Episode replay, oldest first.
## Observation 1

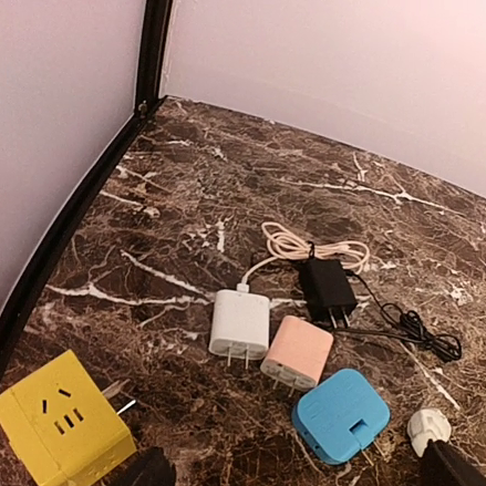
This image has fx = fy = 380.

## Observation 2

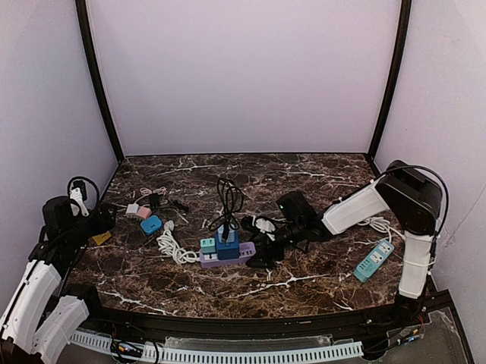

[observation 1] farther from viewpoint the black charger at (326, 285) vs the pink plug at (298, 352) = black charger
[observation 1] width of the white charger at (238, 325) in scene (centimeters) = 4.2
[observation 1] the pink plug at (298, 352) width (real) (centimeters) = 4.1
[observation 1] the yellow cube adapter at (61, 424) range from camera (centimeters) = 15.7
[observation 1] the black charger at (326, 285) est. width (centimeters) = 4.0
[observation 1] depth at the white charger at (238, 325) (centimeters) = 26.7
